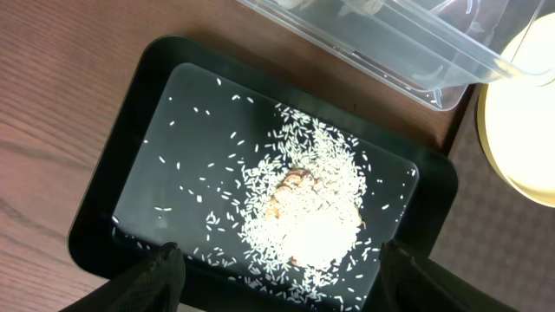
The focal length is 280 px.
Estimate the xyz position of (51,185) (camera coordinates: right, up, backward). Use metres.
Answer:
(-0.193, -0.025, -0.237)

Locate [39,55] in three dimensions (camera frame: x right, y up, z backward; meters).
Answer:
(-0.197, 0.083, -0.229)

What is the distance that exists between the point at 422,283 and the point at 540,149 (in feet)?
1.009

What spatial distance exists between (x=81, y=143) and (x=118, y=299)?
0.736 ft

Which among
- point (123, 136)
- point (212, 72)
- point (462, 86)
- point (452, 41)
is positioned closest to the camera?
point (452, 41)

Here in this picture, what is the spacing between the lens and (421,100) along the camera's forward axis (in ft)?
0.869

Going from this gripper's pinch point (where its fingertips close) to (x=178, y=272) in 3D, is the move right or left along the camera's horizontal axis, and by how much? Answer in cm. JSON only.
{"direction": "left", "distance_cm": 3.3}

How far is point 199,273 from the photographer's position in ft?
0.825

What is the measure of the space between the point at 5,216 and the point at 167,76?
17.9 centimetres

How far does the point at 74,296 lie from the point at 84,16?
9.52 inches

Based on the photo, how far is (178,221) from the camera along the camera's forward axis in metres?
0.248

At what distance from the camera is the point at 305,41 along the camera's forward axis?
9.94 inches

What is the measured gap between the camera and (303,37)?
25.2 cm

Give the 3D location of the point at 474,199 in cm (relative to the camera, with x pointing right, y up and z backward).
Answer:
(19.5, -4.3, -27.8)

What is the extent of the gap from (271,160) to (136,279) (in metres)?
0.188

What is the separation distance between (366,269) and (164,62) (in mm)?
260

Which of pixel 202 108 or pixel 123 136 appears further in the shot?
pixel 202 108

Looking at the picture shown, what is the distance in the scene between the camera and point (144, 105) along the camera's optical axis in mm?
228

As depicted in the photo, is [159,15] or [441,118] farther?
[441,118]

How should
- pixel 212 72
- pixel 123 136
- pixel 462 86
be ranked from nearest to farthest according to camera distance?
pixel 123 136 → pixel 212 72 → pixel 462 86

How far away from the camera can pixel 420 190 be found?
270 mm

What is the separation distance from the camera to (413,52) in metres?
0.247

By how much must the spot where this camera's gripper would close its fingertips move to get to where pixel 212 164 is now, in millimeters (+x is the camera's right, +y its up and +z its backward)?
(-57, 27, -152)

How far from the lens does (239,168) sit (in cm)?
25.0

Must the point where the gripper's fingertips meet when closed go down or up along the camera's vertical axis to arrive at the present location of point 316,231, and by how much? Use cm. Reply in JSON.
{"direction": "down", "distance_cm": 3.5}

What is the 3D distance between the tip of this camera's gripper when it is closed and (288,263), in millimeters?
179

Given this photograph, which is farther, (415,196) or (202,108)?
(415,196)
